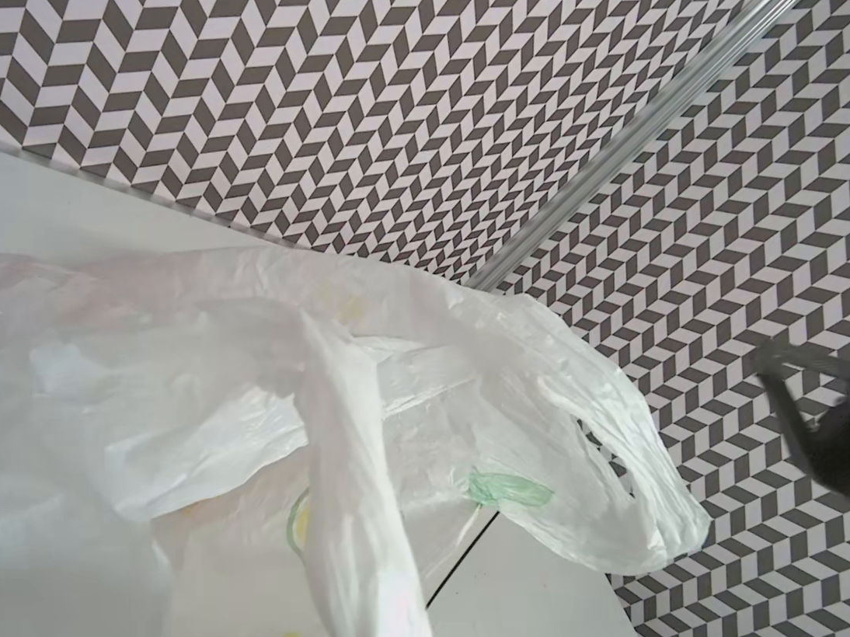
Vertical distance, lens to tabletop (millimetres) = 337
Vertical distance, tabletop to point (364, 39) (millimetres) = 227
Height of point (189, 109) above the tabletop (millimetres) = 87
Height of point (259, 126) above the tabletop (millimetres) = 102
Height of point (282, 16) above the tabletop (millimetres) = 202
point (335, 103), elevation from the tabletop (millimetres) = 161
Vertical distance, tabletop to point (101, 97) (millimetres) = 63
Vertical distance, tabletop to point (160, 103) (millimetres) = 80
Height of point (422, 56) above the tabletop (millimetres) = 248
